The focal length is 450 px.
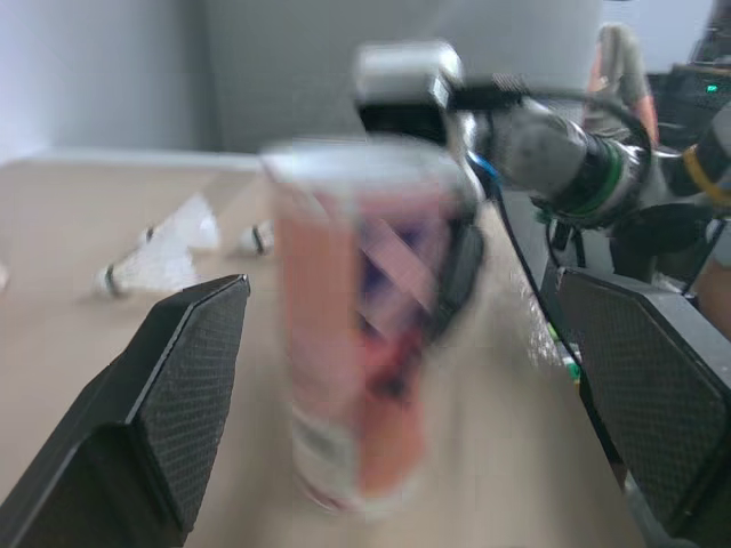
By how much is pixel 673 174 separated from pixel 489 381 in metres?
0.213

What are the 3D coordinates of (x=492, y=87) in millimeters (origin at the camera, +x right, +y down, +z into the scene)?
(63, -94, 224)

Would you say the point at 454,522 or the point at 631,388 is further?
the point at 454,522

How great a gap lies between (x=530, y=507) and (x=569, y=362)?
0.131 metres

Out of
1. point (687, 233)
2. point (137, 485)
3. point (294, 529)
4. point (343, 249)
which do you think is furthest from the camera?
point (687, 233)

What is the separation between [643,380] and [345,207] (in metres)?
0.096

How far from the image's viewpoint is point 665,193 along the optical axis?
0.341 metres

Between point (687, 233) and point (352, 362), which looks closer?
point (352, 362)

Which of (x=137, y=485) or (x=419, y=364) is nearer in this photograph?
(x=137, y=485)

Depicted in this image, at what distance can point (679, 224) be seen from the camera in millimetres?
339

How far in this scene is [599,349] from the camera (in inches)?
3.32

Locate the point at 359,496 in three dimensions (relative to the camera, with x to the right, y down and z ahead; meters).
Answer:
(-0.004, 0.100, 0.202)

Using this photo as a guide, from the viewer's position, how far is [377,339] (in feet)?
0.547

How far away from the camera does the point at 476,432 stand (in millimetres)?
264

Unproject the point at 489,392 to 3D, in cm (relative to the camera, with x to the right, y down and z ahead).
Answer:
(8.1, 7.7, 29.6)

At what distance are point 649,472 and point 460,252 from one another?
0.131 metres

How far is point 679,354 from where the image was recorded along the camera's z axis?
64mm

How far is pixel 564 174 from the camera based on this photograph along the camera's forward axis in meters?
0.318

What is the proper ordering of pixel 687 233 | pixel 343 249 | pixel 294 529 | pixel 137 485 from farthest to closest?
pixel 687 233, pixel 294 529, pixel 343 249, pixel 137 485

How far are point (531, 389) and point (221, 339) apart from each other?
0.263m

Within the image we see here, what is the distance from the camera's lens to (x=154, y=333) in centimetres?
6.9

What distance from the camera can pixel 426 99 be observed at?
0.215 meters

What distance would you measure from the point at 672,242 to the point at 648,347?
340mm
